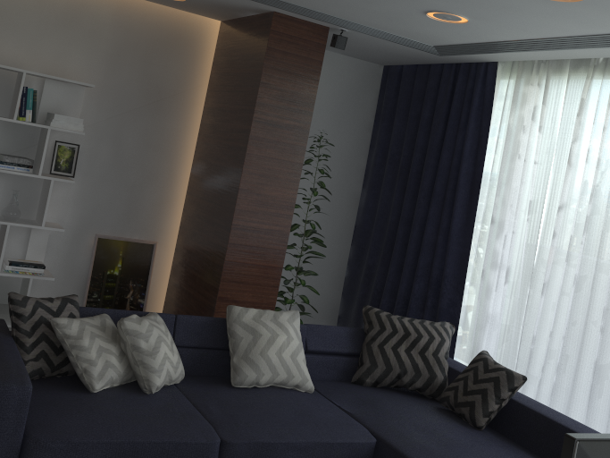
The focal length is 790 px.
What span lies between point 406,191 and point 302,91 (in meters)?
1.40

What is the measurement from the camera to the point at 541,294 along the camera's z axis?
5.13 meters

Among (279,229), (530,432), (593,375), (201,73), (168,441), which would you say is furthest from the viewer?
(201,73)

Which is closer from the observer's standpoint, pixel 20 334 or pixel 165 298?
pixel 20 334

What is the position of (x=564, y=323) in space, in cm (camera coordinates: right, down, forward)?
(165, 59, 506)

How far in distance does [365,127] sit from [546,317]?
2.63 metres

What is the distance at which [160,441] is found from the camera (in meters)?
3.48

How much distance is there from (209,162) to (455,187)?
190 centimetres

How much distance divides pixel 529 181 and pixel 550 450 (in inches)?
75.9

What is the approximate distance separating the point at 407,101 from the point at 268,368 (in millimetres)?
3137

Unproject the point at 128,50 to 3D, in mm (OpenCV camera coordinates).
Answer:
(-1393, -1398, 6135)

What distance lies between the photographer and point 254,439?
3.71 meters

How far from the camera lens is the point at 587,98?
4.96 metres

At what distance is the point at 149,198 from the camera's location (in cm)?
642

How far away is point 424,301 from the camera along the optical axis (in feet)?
20.4

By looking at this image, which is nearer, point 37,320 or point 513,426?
point 37,320

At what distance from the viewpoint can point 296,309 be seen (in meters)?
7.06

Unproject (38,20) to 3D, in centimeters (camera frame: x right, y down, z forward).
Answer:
(-199, -155, 581)

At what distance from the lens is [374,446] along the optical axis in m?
4.02

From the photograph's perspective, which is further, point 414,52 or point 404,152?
point 404,152

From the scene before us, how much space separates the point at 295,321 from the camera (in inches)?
183

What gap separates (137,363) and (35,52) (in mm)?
2957

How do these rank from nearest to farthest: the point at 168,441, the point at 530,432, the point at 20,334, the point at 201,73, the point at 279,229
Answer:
the point at 168,441, the point at 20,334, the point at 530,432, the point at 279,229, the point at 201,73
